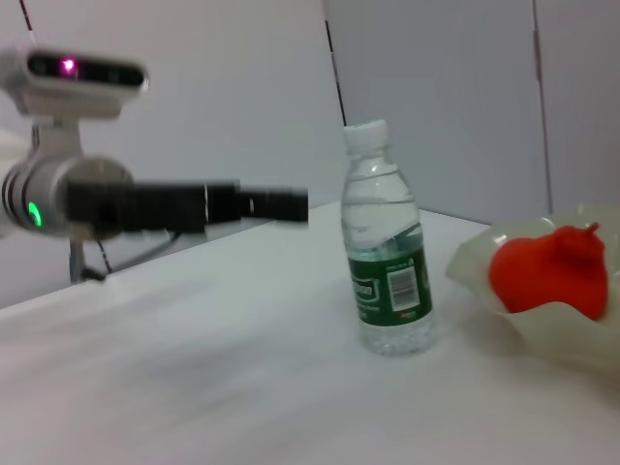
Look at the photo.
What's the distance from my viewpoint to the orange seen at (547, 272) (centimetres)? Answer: 43.1 cm
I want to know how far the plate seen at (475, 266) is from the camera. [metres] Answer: 0.479 m
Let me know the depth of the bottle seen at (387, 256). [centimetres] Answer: 42.6 cm
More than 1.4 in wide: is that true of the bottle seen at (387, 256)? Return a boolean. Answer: true
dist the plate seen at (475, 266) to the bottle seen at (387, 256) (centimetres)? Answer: 9.5 cm
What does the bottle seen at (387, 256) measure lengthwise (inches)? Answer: 6.9 in
